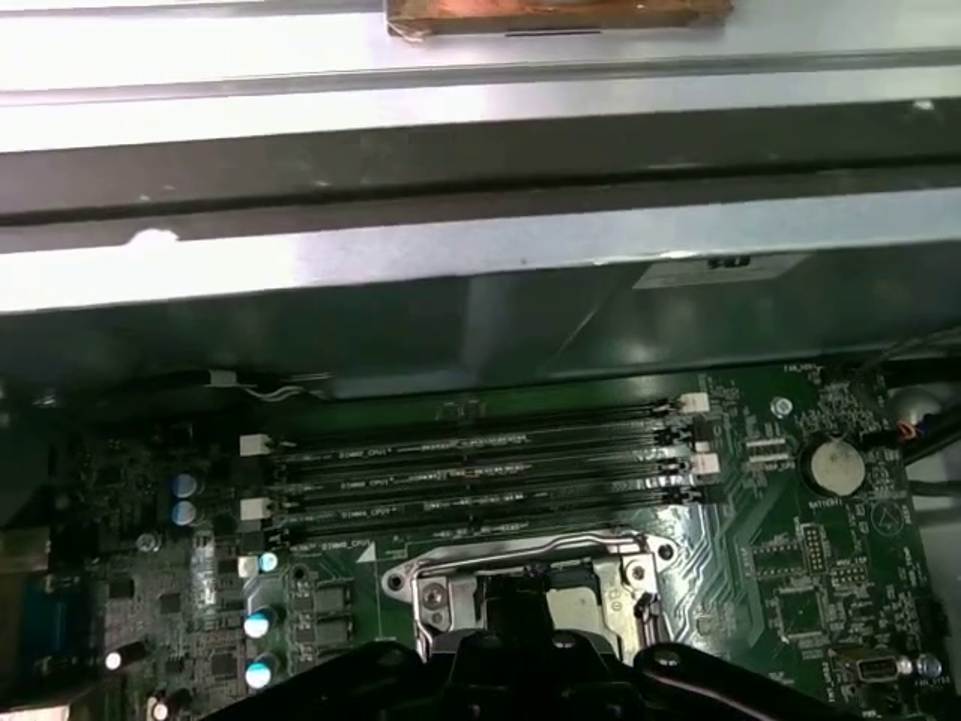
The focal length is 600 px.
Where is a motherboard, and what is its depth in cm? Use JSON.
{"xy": [265, 547], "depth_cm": 18.7}
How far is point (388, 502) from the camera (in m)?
0.208
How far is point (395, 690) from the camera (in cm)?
10.7
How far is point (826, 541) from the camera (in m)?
0.214
